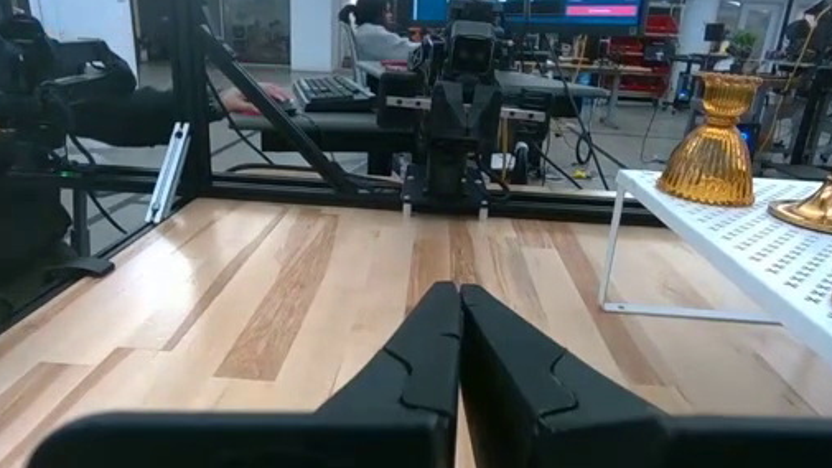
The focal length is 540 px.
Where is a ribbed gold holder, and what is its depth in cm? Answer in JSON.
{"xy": [705, 177], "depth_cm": 38.9}
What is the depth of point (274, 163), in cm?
88.8
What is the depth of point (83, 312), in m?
0.452
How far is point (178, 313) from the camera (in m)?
0.458
